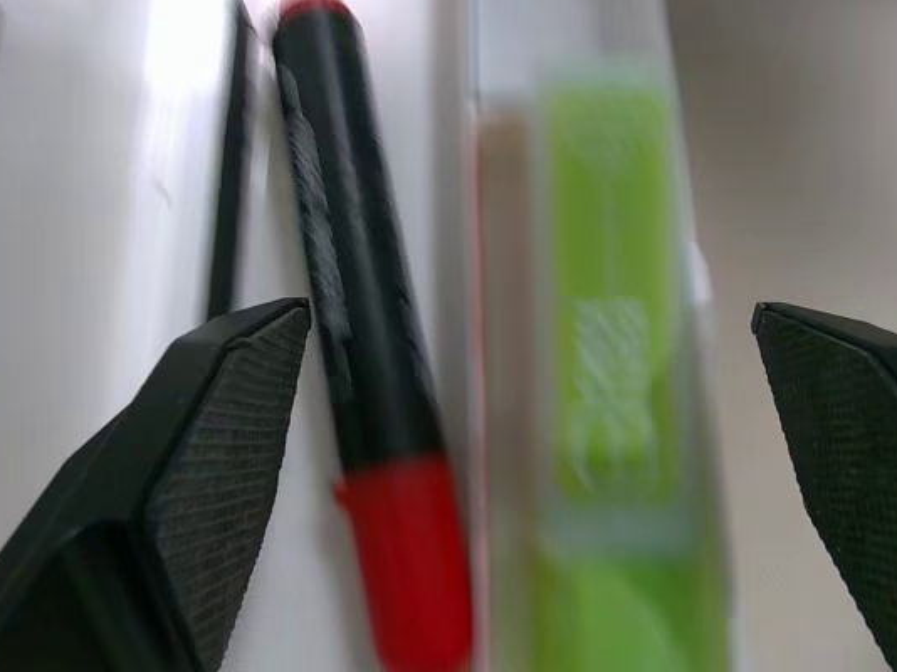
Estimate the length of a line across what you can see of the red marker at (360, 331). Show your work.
Real size ≈ 1.6 cm
Opposite edges: (321, 340), (414, 321)
Apparent size = √((414 − 321)² + (340 − 321)²) = 95 px
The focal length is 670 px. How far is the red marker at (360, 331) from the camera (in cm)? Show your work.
Depth = focal length × real size ÷ apparent size = 670 × 1.6 ÷ 95 = 11.3 cm
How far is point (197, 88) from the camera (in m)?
0.130
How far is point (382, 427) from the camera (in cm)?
10.7
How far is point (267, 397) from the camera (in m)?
0.084
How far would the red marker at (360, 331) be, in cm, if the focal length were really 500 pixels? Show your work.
Depth = focal length × real size ÷ apparent size = 500 × 1.6 ÷ 95 = 8.4 cm
